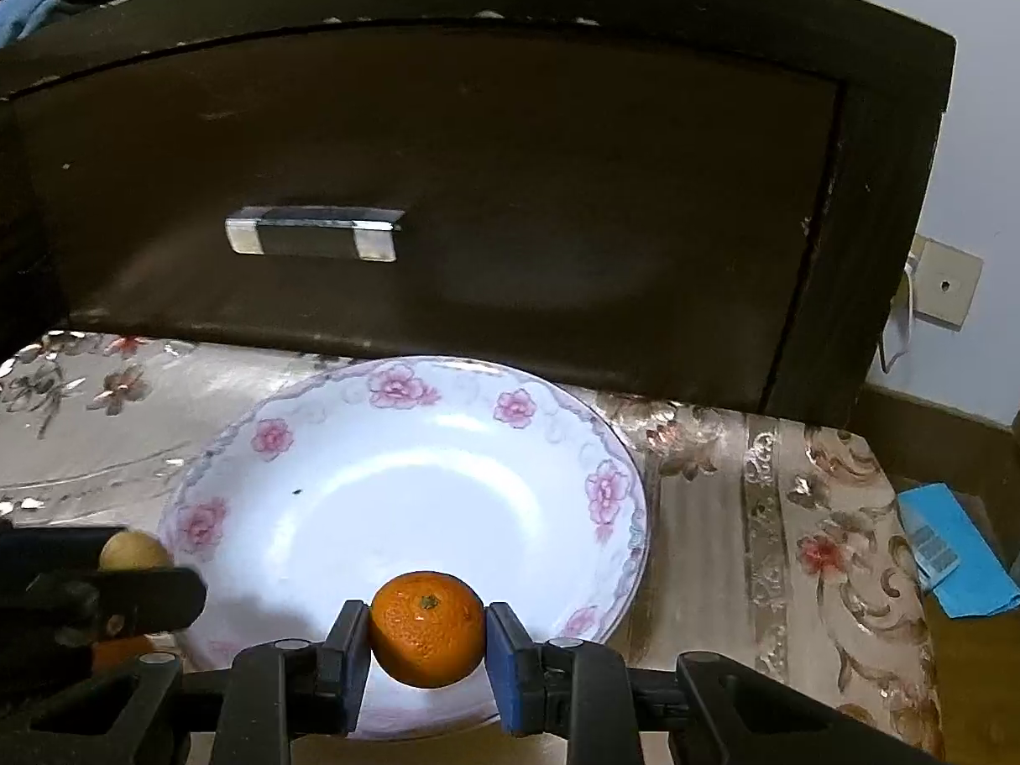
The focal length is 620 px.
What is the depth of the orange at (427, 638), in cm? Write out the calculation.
Real size ≈ 2.6 cm
Opposite edges: (427, 571), (427, 687)
Size in the image = 687 − 571 = 116 px
Distance from the camera = focal length × real size / size in the image = 620 × 2.6 / 116 = 13.9 cm
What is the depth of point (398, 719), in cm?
17.4
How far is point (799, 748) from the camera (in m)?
0.059
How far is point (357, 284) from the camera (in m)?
0.307
